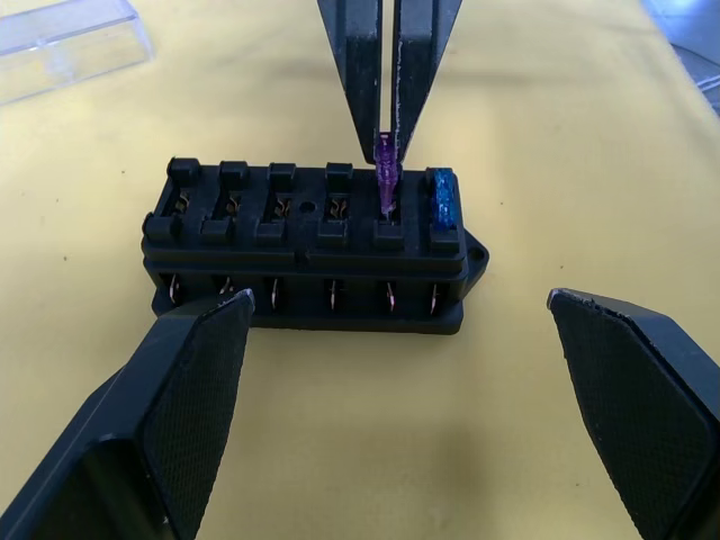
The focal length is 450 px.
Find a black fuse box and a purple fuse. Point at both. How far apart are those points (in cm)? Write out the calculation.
Black fuse box: at (298, 235), depth ≈ 12.5 cm
Purple fuse: at (386, 158), depth ≈ 11.8 cm
Gap across the image ≈ 3.2 cm
Depth gap = 12.5 − 11.8 = 0.7 cm
Distance = √(gap across the image² + depth gap²) = √(3.2² + 0.7²) = 3.3 cm
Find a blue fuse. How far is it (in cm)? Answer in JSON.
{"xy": [443, 201], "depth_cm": 12.3}
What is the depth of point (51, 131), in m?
0.195
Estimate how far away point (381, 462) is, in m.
0.113
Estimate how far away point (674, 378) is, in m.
0.062
